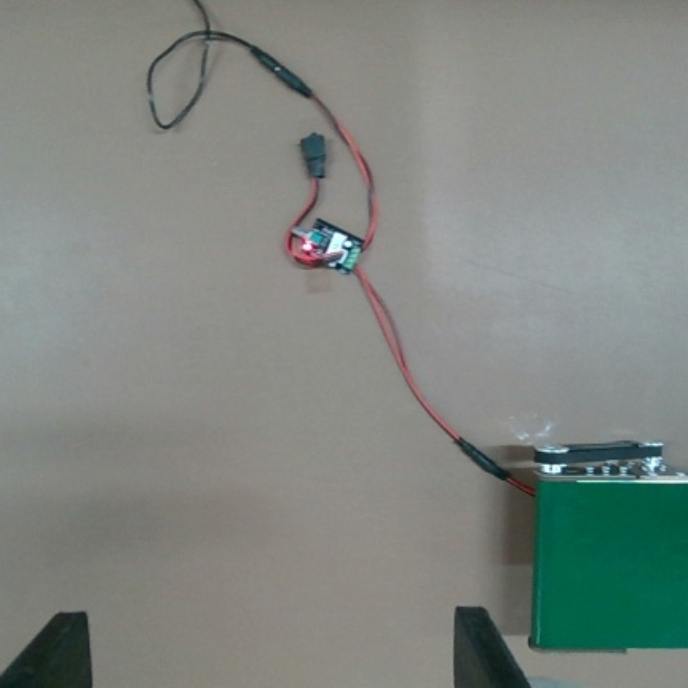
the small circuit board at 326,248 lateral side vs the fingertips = Right.
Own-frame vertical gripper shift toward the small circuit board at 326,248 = Up.
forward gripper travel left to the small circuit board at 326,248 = 42 cm.
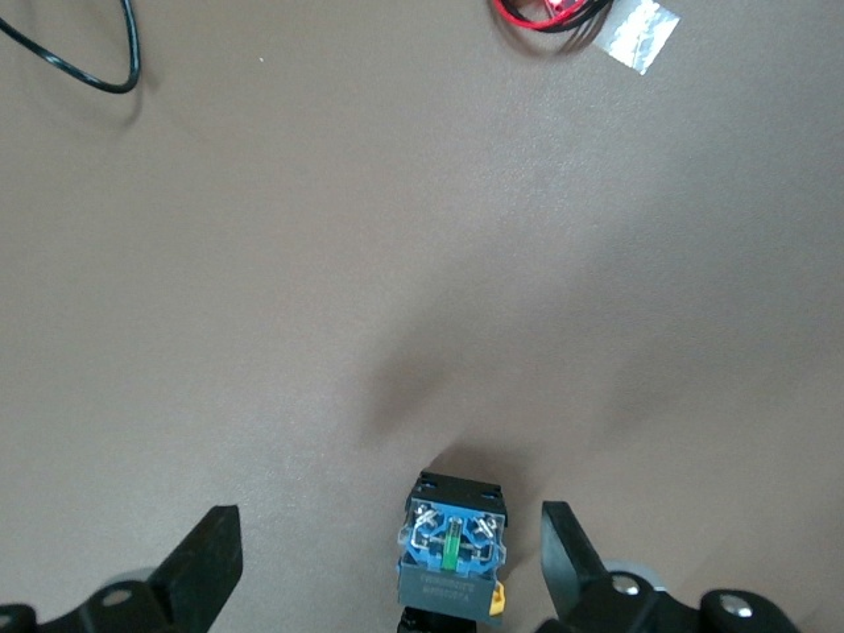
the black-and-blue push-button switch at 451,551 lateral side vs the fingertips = Right.
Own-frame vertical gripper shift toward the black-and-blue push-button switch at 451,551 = Down.
